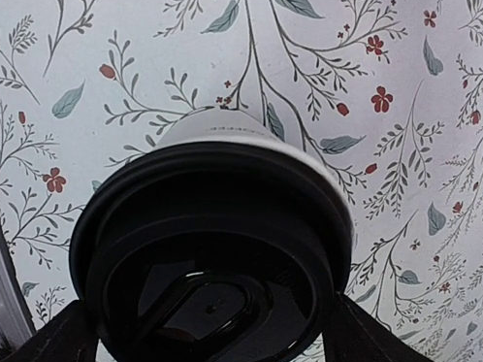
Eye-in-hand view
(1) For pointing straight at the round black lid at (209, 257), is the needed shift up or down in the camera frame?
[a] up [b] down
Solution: a
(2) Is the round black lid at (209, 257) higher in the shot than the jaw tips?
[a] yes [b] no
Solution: a
